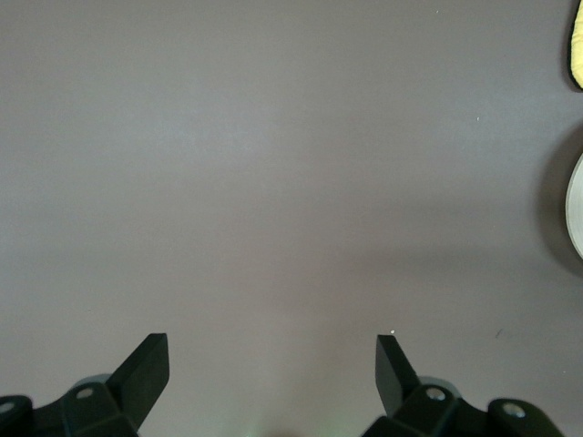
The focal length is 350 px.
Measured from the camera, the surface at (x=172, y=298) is 65.6 cm away.
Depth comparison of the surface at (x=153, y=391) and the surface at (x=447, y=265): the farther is the surface at (x=447, y=265).
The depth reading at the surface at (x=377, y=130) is 58.2 cm.
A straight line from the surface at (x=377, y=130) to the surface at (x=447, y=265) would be 26.2 cm long.
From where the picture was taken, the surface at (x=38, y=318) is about 68.2 cm away.
